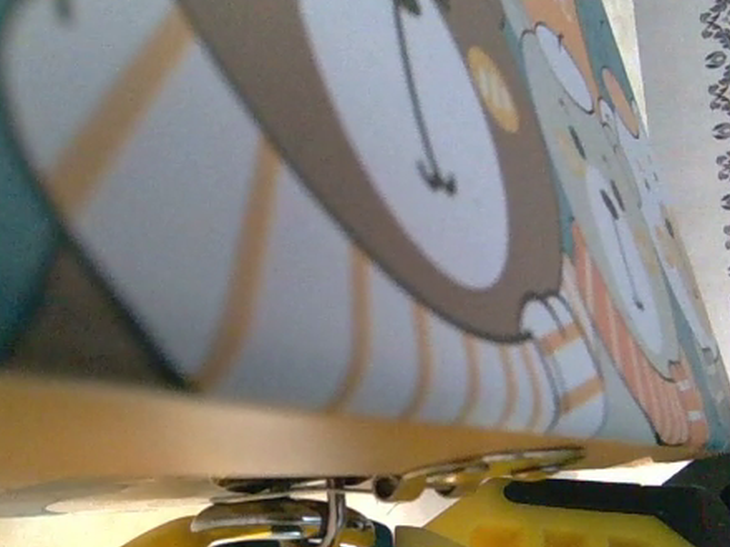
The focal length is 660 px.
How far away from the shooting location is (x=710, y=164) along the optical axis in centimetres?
59.6

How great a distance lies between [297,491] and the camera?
0.076 meters

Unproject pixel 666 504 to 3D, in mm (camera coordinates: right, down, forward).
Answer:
(55, 42, 122)

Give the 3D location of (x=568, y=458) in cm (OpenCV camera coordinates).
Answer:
(2.6, 2.4, 8.5)

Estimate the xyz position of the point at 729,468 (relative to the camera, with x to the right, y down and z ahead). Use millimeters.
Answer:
(77, 42, 143)

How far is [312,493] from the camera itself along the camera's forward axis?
7.7cm

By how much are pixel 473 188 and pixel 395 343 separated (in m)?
0.025

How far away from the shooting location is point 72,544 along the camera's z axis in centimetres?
11.3

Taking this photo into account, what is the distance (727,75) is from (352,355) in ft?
2.103

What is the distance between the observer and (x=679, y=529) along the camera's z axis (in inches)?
4.65

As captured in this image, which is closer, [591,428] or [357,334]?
[357,334]

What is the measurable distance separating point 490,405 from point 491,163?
0.029 metres

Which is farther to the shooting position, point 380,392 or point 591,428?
point 591,428

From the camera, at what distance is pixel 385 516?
0.641ft

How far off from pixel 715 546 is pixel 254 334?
4.37 inches

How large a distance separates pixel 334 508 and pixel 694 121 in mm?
615

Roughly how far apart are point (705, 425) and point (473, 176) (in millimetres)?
70

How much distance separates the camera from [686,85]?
0.600 m

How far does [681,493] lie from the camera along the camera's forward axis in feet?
0.404

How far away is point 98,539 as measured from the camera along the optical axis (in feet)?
0.386
